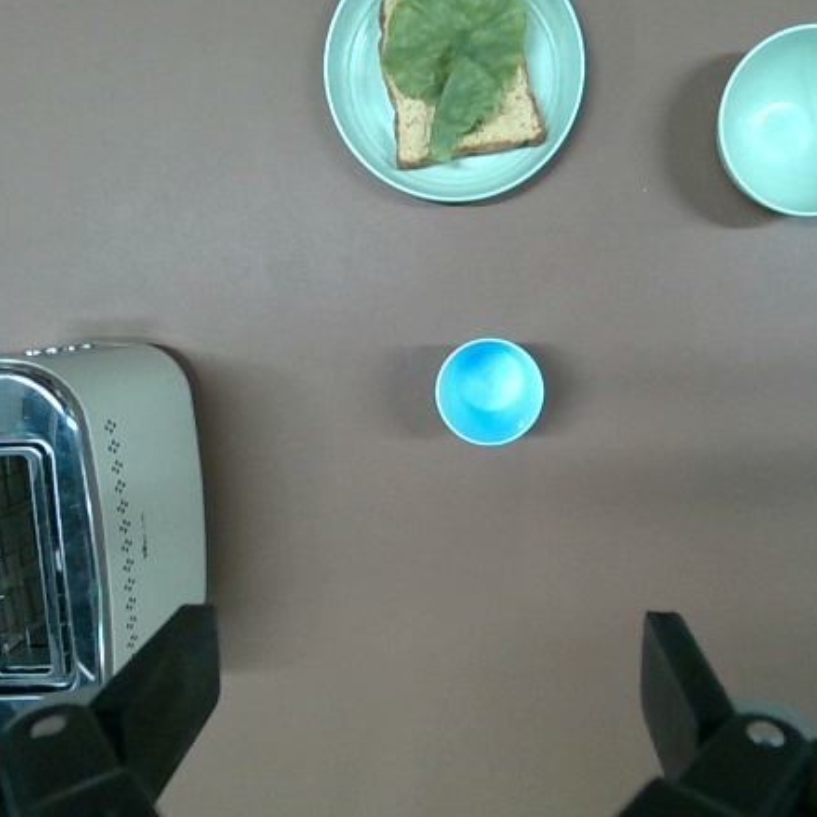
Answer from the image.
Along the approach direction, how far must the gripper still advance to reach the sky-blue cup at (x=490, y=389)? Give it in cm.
~43.0 centimeters
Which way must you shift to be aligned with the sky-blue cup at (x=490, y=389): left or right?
Right
